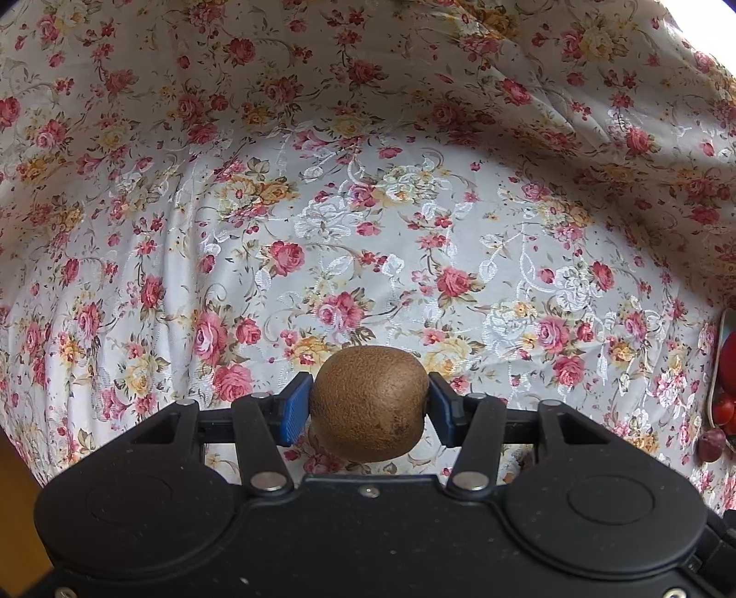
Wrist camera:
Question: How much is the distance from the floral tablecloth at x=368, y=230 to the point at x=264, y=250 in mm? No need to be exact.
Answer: 72 mm.

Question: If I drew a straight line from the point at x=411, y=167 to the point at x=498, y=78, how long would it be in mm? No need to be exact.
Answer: 98 mm.

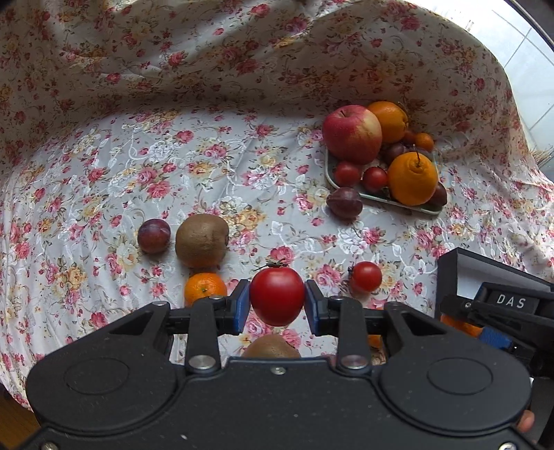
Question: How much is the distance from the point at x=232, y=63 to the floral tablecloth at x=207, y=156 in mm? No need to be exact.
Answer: 137 mm.

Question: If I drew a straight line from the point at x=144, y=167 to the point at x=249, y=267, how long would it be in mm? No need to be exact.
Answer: 186 mm.

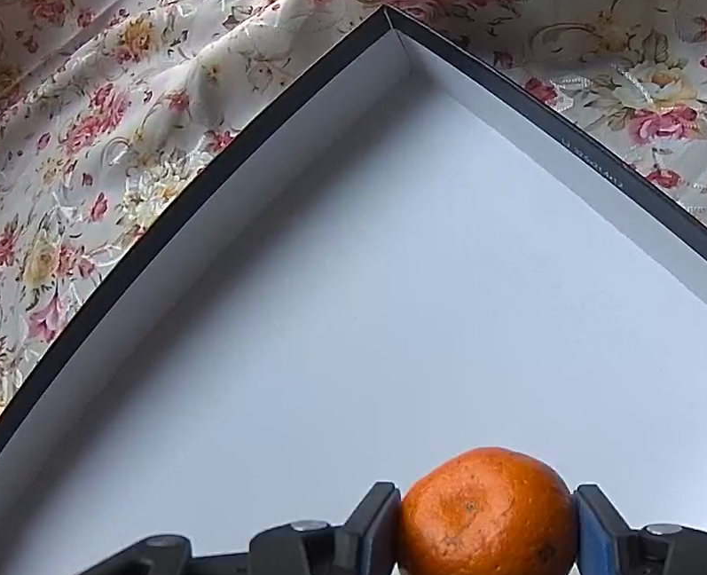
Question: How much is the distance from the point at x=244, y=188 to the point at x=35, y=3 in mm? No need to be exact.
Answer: 267 mm.

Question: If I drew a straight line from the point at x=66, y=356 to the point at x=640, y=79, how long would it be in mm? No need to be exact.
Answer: 257 mm.

